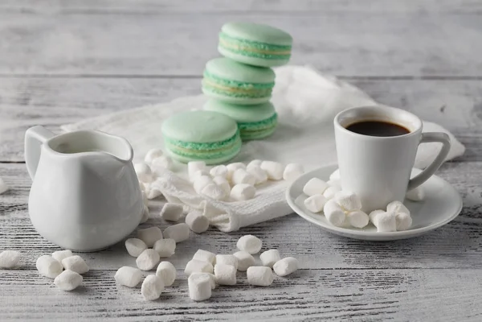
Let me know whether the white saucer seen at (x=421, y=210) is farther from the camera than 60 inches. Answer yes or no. no
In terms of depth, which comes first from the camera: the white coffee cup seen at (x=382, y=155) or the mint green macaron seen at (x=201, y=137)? the white coffee cup
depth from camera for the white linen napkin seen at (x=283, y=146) about 35.3 inches
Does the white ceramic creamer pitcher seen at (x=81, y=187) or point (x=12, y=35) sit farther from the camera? point (x=12, y=35)
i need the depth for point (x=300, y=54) about 46.1 inches
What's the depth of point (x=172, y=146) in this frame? about 33.7 inches
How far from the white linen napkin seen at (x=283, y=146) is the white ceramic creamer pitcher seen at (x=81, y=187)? about 9.9 inches
